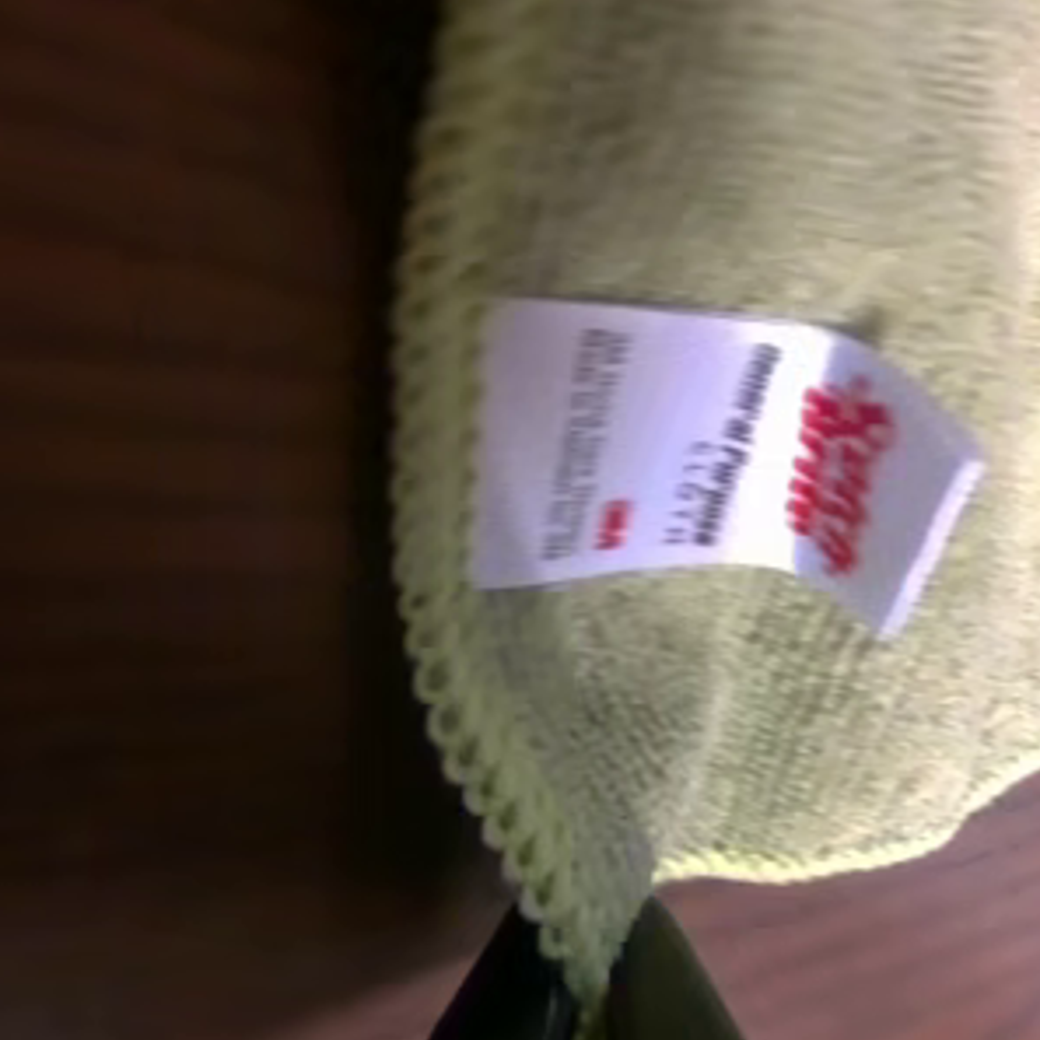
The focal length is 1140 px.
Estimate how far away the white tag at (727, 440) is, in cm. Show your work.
Physical span ≈ 2.1 cm
Opposite edges: (713, 561), (741, 322)
Span in the image = √((741 − 713)² + (561 − 322)²) = 241 px
Depth = focal length × physical span / span in the image = 1140 × 2.1 / 241 = 9.9 cm
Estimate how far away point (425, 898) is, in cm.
9.3
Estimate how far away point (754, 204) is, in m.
0.088
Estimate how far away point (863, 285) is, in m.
0.100
